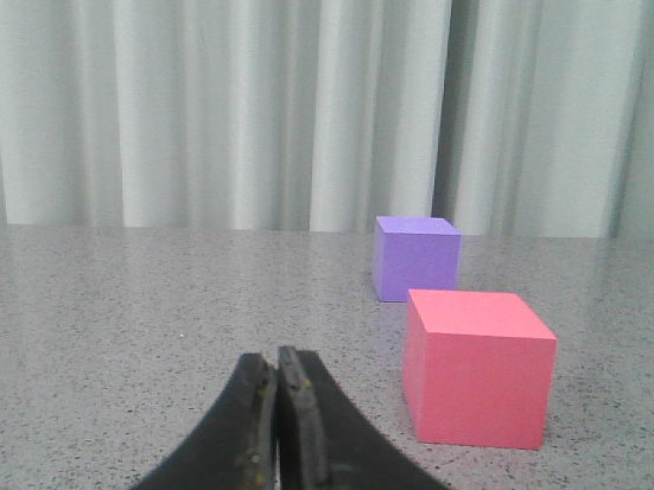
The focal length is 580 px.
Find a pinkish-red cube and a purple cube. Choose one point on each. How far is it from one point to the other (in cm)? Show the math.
Pinkish-red cube: at (478, 352), depth ≈ 27.7 cm
Purple cube: at (418, 249), depth ≈ 46.9 cm
Offset across the image ≈ 5.5 cm
Depth offset = 46.9 - 27.7 = 19.2 cm
Straight-line distance = sqrt(offset across the image^2 + depth offset^2) = sqrt(5.5^2 + 19.2^2) = 20.0 cm
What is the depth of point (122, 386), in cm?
34.3
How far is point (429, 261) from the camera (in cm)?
47.1
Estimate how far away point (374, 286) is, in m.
0.518
